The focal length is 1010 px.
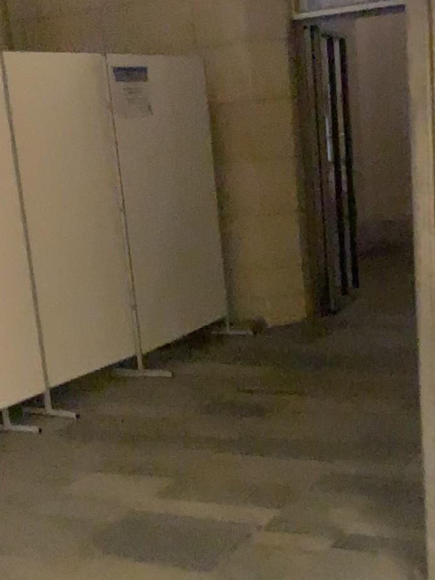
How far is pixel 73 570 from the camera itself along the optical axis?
3489 mm

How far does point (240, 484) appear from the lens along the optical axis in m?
4.20

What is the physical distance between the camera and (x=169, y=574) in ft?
11.1

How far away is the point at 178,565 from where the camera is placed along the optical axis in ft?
11.3

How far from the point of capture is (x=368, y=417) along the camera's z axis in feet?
16.2

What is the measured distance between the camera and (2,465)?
4.74 m
